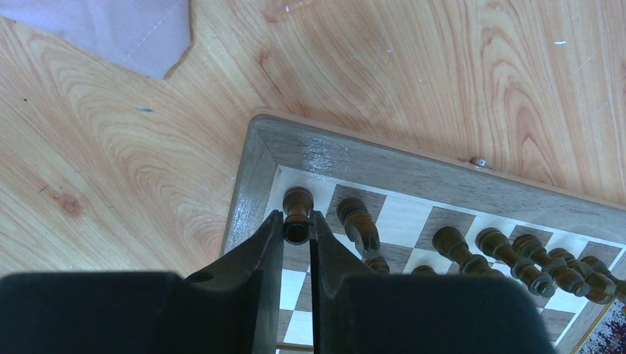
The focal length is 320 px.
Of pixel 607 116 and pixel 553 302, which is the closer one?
pixel 607 116

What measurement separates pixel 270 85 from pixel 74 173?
0.121m

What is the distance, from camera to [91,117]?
16.7cm

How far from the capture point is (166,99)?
6.66 inches

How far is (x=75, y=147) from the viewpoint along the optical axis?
0.172 meters

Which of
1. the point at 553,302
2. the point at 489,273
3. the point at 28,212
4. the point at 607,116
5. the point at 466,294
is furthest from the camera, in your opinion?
the point at 553,302

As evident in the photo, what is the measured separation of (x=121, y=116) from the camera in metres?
0.169

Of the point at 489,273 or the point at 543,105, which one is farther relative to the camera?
the point at 543,105

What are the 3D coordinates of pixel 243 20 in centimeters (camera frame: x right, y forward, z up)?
(-3.4, 15.9, 7.8)

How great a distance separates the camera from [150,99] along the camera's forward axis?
168 mm

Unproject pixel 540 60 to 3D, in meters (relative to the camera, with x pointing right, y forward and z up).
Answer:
(0.137, 0.187, 0.068)

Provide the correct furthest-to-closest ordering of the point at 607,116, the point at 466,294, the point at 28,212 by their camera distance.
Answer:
the point at 607,116, the point at 28,212, the point at 466,294

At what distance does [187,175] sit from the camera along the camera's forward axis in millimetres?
186

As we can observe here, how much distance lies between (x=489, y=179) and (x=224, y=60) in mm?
164

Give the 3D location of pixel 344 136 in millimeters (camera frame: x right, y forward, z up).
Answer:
(18, 165, 20)

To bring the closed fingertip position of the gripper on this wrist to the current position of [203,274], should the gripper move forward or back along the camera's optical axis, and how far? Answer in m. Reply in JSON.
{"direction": "back", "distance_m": 0.074}

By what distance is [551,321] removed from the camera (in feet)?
0.782

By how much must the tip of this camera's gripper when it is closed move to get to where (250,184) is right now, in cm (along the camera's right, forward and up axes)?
(-2.5, 1.7, 1.4)

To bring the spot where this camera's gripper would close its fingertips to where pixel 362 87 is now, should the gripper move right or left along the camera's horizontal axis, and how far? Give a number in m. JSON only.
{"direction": "right", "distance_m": 0.036}

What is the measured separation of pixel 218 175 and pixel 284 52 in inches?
3.15

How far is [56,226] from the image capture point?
18.8 cm

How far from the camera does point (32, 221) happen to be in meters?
0.185

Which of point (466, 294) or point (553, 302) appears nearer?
point (466, 294)

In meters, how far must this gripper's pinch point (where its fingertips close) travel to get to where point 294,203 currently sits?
0.015

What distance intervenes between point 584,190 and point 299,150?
0.216 metres

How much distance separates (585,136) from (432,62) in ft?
0.413

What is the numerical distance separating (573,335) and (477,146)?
183 millimetres
